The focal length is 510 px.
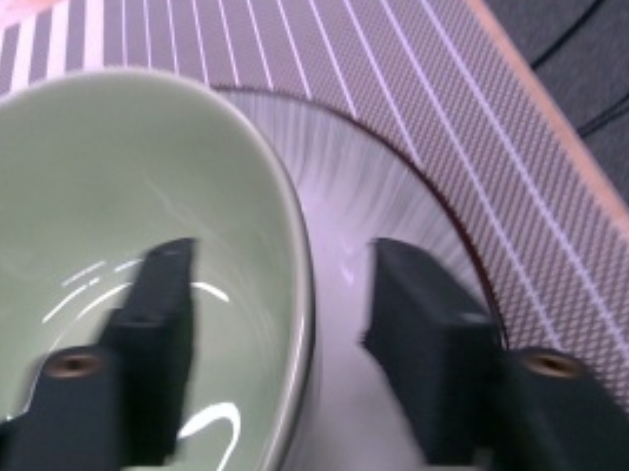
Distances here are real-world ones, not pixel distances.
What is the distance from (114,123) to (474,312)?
0.073 m

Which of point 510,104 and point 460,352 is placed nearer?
point 460,352

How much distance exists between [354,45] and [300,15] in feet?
0.110

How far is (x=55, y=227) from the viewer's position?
0.405ft

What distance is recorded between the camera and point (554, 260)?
0.144m

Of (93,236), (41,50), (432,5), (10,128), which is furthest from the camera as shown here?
(41,50)

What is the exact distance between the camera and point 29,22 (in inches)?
10.93

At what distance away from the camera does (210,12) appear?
0.235 meters

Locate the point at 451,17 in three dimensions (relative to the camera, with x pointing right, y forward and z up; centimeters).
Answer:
(4.8, 19.6, 7.9)

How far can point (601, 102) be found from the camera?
37.21 inches

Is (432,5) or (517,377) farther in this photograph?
(432,5)

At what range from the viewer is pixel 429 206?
12.5cm

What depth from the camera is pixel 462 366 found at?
0.075 meters

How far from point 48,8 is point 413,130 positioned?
235 millimetres

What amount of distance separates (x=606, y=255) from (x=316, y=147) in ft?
0.262

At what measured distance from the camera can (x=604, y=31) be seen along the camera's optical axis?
3.327ft

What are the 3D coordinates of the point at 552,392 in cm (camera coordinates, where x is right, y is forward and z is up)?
(3.0, 7.0, -2.0)

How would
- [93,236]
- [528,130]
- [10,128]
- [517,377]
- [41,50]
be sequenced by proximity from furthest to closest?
[41,50] → [528,130] → [93,236] → [10,128] → [517,377]

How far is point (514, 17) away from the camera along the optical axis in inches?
42.68

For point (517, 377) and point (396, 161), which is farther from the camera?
point (396, 161)

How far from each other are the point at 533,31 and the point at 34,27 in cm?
100.4

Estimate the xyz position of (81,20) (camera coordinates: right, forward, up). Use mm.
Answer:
(-126, 263, 116)
